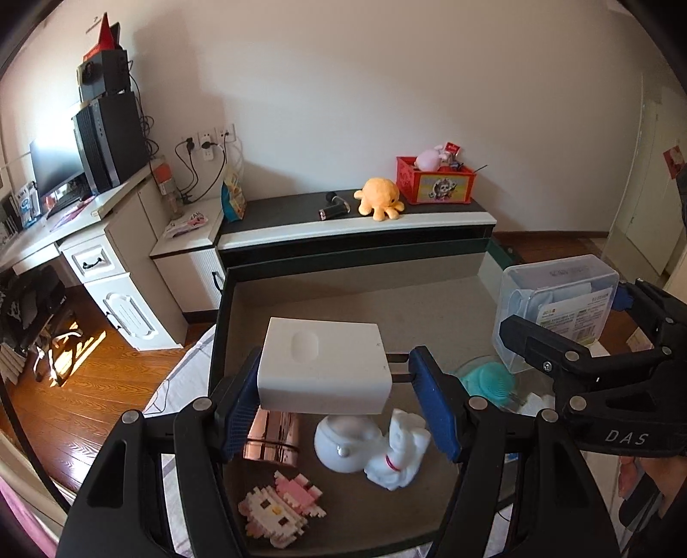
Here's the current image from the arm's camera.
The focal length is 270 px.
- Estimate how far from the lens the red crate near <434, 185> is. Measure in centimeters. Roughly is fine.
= 104
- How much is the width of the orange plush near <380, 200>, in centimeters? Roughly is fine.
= 17
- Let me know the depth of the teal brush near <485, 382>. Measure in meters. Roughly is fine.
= 0.16
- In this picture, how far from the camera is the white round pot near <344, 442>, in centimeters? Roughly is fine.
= 13
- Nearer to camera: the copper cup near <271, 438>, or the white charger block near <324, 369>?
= white charger block
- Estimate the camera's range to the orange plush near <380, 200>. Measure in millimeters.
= 969
